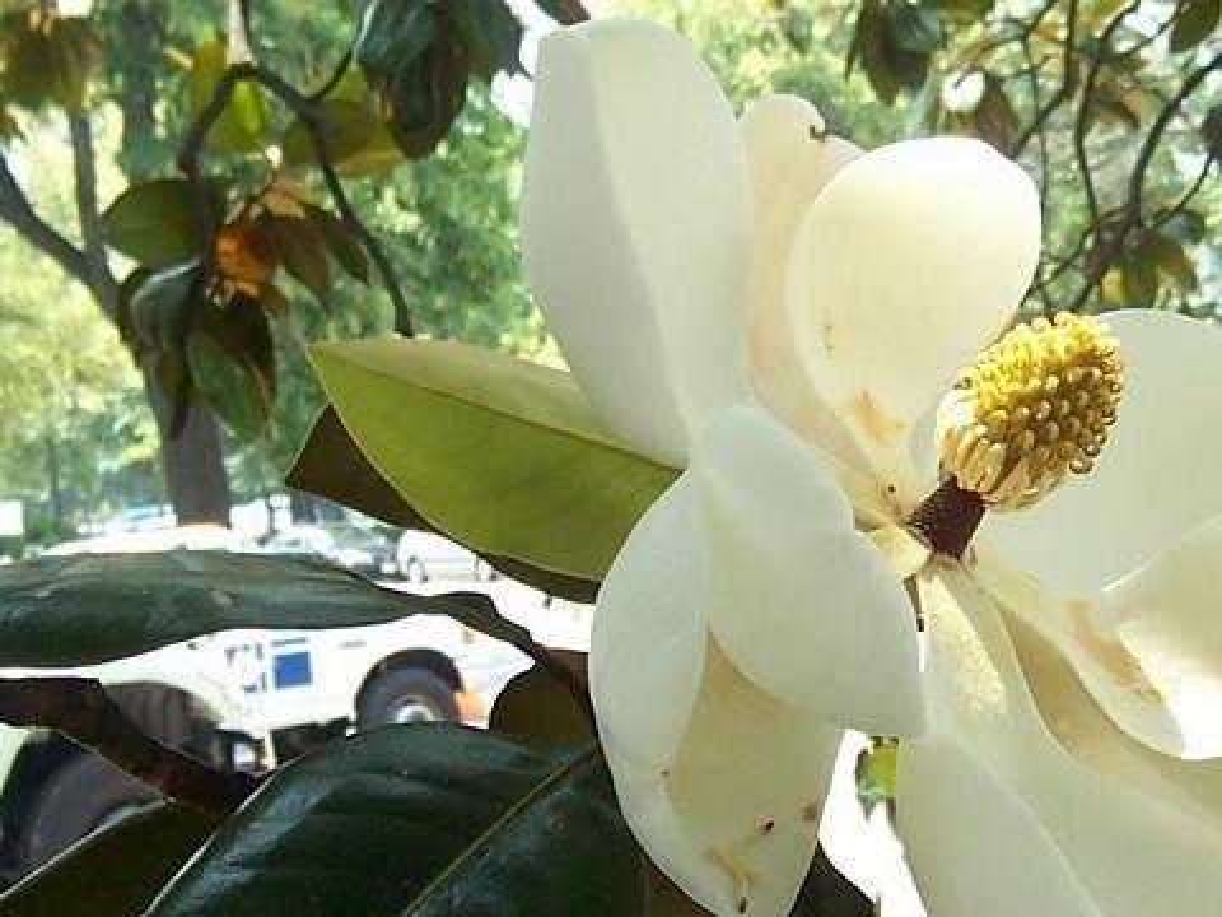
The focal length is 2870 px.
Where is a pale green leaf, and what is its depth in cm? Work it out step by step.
Position in the image: (492, 449)
Opposite edges: (311, 350), (632, 526)
Span in pixels = √((632 - 311)² + (526 - 350)²) = 366 px
Real span ≈ 6.9 cm
Distance from the camera = focal length × real span / span in pixels = 2870 × 6.9 / 366 = 54.1 cm
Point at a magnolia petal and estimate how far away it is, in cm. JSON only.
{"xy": [1090, 897], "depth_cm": 49.3}
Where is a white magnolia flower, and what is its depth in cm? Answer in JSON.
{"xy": [1011, 571], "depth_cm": 55.9}
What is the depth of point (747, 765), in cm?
48.5
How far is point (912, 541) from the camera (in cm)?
54.3
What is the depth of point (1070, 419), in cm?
53.6
